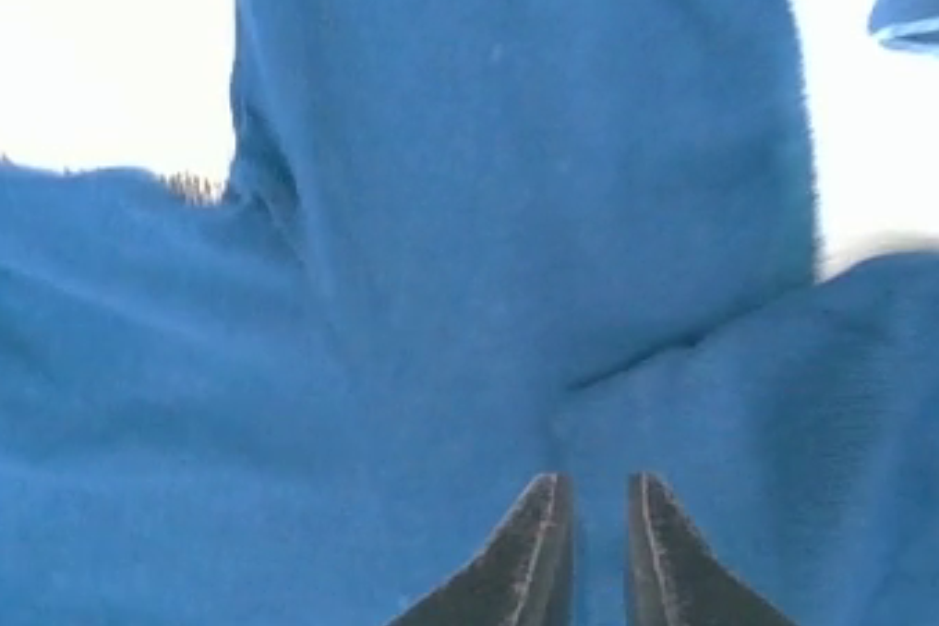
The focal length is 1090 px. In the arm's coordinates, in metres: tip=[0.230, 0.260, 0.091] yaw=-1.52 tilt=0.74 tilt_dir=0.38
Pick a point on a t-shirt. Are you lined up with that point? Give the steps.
T-shirt: at (137, 430)
Going straight down, the gripper lands at: (701, 400)
Offset right in the picture ≈ -0.136 m
Offset up in the picture ≈ -0.017 m
Picture right, in the arm's axes = (cos(yaw), sin(yaw)) = (cos(-1.52), sin(-1.52)) = (0.051, -0.999)
Picture up, in the arm's axes = (-sin(yaw), cos(yaw)) = (0.999, 0.051)
Move = offset right × picture right + offset up × picture up = -0.136 × (0.051, -0.999) + (-0.017) × (0.999, 0.051) = (-0.024, 0.135) m
New position = tip + move = (0.230, 0.260) + (-0.024, 0.135) = (0.206, 0.395) m
Distance to move = √((-0.024)² + 0.135²) = 0.137 m
Lined up (within 0.02 m)? 0.137 ≥ 0.02, so no
